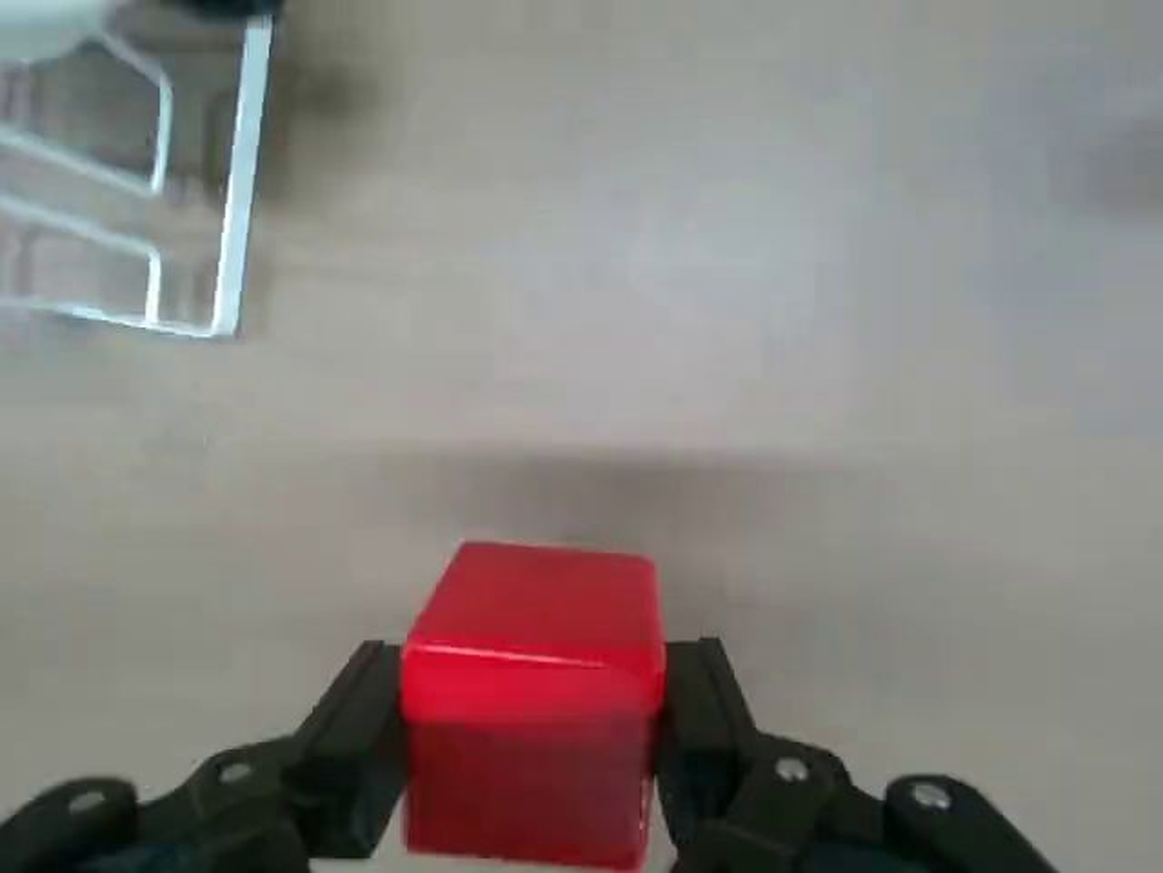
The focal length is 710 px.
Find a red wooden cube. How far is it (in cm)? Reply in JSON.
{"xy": [531, 682], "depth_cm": 11.7}
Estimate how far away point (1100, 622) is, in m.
0.268
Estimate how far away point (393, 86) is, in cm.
26.5
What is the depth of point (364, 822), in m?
0.104
